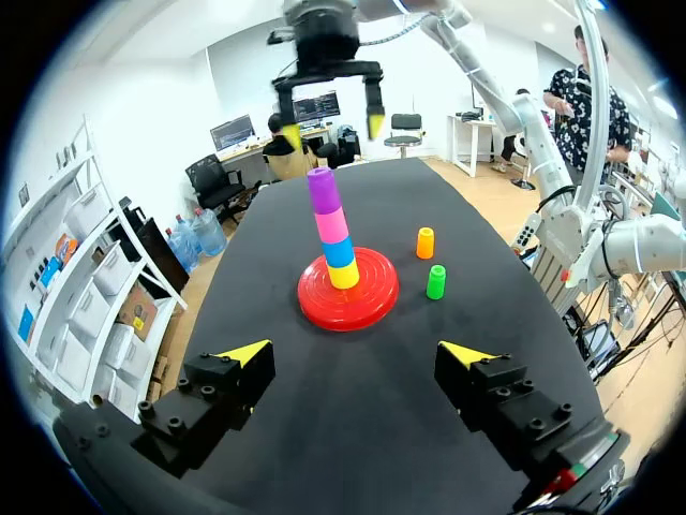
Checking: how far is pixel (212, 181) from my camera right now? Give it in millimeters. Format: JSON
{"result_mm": 2244}
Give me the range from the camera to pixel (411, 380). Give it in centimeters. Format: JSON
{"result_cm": 25.5}
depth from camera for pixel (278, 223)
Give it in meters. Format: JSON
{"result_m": 0.618}
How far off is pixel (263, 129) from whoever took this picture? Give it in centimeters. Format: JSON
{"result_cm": 288.0}
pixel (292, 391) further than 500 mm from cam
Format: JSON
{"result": false}
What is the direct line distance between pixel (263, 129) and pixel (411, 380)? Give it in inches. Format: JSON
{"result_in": 147.5}
